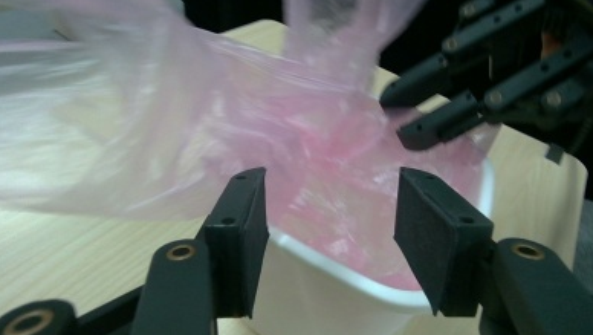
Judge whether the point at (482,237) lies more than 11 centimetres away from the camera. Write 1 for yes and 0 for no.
0
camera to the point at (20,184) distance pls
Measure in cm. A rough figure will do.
About 32 centimetres from the camera.
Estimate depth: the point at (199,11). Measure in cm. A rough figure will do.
Around 158 centimetres.
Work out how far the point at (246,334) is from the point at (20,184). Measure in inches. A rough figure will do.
Close to 10 inches.
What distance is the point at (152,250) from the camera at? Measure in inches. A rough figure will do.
About 11 inches.
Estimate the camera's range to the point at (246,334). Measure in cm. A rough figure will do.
25 centimetres or so.
